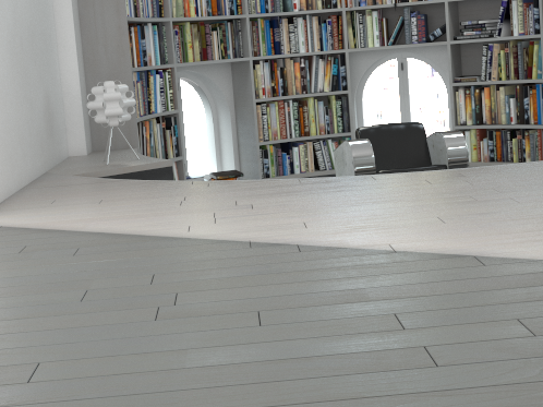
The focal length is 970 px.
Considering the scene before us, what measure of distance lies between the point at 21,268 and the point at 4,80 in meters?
2.17

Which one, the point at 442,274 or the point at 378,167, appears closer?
the point at 442,274

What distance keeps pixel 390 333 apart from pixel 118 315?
73cm

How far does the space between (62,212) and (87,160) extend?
2214 mm

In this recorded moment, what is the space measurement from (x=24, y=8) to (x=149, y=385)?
425cm

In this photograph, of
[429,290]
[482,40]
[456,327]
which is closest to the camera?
[456,327]

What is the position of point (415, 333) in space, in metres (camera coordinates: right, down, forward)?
(0.32, 0.28, 2.15)

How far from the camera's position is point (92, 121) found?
23.4 ft

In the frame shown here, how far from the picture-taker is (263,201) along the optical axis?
4.16 metres

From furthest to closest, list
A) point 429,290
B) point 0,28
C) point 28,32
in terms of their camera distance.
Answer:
point 28,32 > point 0,28 > point 429,290

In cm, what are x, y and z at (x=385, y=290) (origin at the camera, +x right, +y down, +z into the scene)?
(30, 23, 253)

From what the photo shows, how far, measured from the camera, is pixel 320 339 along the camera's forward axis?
2155 mm

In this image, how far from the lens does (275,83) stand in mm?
8784

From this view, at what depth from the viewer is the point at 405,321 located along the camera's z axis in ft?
7.36

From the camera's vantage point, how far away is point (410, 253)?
2.93 metres

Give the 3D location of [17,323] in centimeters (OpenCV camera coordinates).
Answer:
(-65, 31, 249)

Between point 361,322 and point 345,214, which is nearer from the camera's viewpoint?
point 361,322

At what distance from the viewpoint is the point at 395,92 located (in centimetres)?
3344

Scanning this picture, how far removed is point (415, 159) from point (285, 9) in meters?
2.46

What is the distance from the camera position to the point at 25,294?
2808 millimetres

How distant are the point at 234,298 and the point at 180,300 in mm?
148

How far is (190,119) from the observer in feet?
96.9

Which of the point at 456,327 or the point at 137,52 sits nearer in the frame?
the point at 456,327
